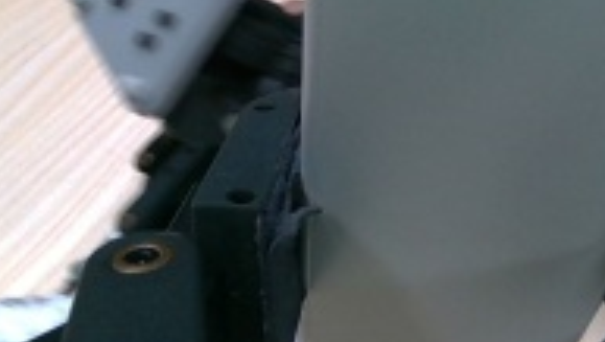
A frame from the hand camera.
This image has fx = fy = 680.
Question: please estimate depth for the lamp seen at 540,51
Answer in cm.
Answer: 6.4cm.

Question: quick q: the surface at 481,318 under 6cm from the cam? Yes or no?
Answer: No.

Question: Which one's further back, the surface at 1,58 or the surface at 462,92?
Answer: The surface at 1,58.

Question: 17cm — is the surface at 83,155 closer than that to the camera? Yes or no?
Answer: No.

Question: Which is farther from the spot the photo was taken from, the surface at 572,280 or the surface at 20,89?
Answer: The surface at 20,89.

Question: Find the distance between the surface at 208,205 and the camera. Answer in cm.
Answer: 7.7cm.

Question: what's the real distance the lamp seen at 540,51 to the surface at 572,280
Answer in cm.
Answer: 3.7cm.

